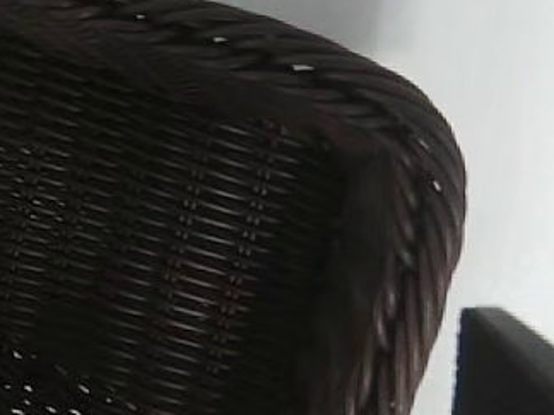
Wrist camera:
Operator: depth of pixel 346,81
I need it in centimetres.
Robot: 19.2
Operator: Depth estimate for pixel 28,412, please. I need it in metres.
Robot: 0.315
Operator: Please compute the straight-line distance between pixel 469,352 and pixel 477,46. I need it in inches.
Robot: 7.6
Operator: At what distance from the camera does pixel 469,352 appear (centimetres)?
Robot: 11.9
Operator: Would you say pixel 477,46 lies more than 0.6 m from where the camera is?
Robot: no
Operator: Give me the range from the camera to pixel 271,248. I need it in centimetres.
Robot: 30.9
